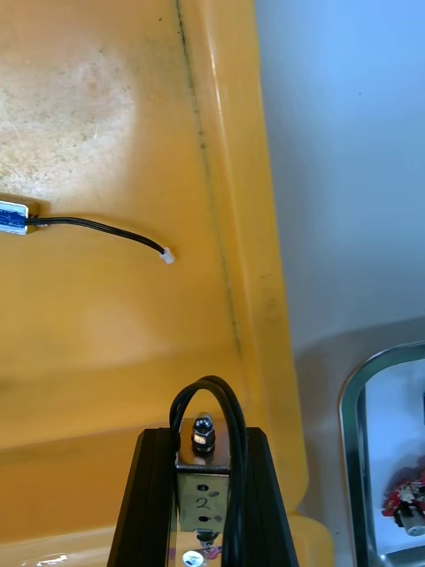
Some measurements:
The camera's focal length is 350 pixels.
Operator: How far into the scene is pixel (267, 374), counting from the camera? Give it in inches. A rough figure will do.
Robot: Looks like 6 inches.
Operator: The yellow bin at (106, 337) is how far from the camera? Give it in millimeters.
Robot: I'd estimate 219 millimeters.
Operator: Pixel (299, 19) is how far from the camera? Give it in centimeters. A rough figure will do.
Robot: Approximately 16 centimeters.
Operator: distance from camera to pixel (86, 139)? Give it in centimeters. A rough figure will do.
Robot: Around 18 centimeters.
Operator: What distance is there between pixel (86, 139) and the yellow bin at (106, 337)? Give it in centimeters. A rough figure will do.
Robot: I'd say 12 centimeters.
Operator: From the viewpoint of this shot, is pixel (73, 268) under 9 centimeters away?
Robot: No
